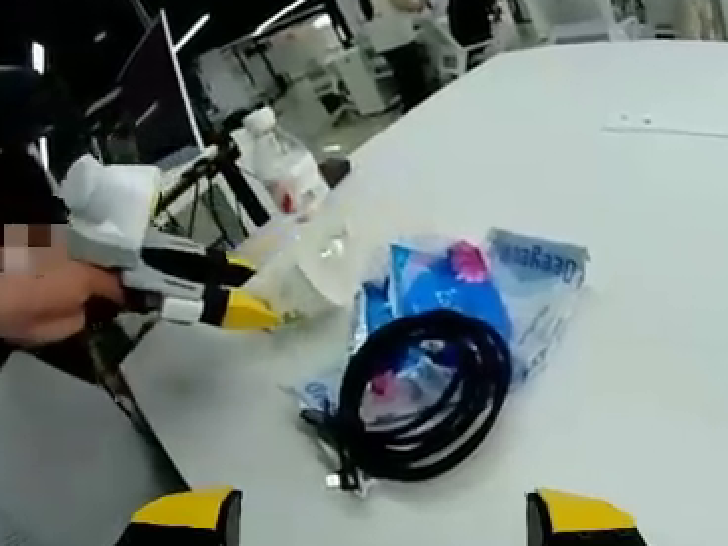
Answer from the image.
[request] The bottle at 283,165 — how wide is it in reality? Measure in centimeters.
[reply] The bottle at 283,165: about 5.7cm.
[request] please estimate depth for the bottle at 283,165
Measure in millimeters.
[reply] 400mm, roughly.
